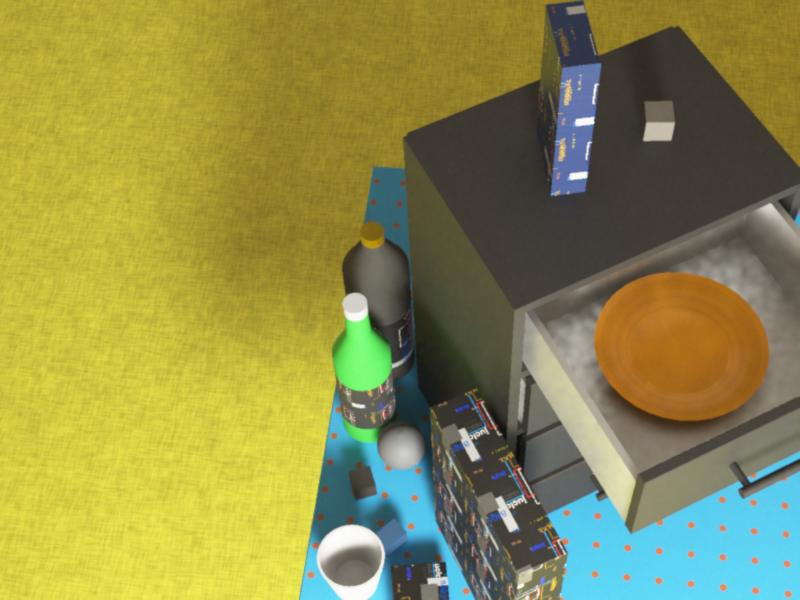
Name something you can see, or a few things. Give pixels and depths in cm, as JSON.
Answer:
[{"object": "block", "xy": [391, 536], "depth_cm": 172.4}, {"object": "bottle", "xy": [383, 291], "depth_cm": 168.2}]

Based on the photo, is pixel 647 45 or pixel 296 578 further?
pixel 296 578

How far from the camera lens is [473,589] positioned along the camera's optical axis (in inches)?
66.13

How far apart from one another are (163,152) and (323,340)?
0.62 metres

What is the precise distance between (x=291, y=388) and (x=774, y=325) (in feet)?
4.37

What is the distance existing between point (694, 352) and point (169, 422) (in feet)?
4.59

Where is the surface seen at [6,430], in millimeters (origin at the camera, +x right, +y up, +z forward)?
(-770, -255, 2562)

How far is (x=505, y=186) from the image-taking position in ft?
4.49

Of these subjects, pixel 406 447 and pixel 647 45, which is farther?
pixel 406 447

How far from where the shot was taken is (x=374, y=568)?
5.624 feet

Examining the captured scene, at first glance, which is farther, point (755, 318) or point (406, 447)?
point (406, 447)

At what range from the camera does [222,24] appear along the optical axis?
10.292 ft

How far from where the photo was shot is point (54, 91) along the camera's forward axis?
3042 mm

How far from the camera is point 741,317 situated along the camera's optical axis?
55.38 inches

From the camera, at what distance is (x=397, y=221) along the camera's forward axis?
2034mm

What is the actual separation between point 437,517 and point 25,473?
109.2 centimetres

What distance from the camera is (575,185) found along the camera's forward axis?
1.35 m

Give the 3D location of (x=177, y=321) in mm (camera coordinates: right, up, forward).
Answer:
(-456, -44, 2683)
